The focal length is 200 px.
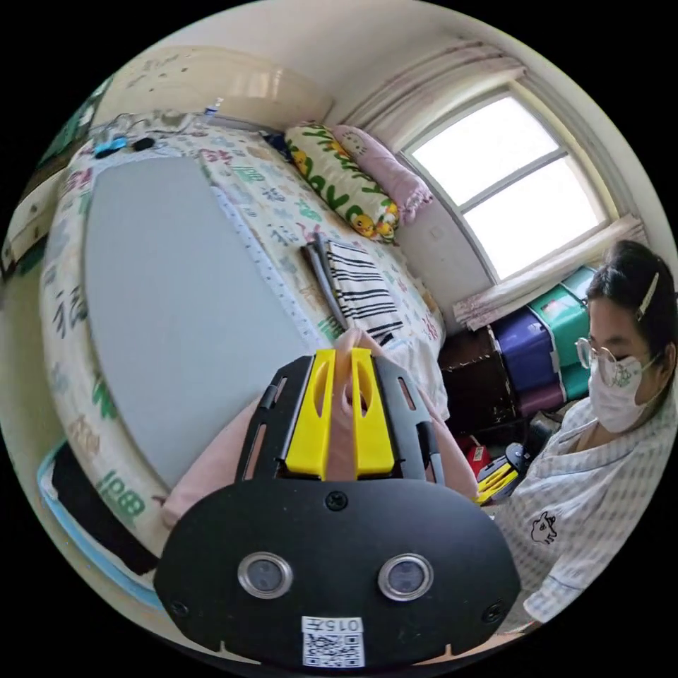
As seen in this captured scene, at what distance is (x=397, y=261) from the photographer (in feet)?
4.655

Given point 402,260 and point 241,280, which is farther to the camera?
point 402,260

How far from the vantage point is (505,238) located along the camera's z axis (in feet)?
4.115

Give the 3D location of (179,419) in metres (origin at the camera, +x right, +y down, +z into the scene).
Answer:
(-0.291, 0.132, 0.267)

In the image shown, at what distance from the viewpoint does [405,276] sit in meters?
1.385

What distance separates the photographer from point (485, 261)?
129.0 cm

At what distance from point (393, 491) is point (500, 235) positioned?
83.72 inches

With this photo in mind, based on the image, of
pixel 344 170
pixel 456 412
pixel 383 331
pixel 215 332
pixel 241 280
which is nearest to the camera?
pixel 215 332

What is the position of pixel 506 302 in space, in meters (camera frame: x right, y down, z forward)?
(1.270, -0.329, 1.192)

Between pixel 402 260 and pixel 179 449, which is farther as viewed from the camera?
pixel 402 260

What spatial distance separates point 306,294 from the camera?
0.609 meters

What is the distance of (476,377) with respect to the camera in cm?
112.7

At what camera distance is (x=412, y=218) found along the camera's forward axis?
1.278m

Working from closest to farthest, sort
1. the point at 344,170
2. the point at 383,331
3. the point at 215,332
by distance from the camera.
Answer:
the point at 215,332
the point at 383,331
the point at 344,170

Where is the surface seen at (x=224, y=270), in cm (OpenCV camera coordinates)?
(-30.6, -19.4, 43.8)

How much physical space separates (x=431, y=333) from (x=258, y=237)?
1185mm

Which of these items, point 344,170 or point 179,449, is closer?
point 179,449

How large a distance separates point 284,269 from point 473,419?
1561mm

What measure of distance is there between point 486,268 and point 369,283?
1276 millimetres

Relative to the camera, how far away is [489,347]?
1.083 m

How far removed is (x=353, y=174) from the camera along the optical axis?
951 mm

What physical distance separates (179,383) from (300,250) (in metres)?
0.578

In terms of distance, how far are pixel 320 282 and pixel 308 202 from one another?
61.8 centimetres
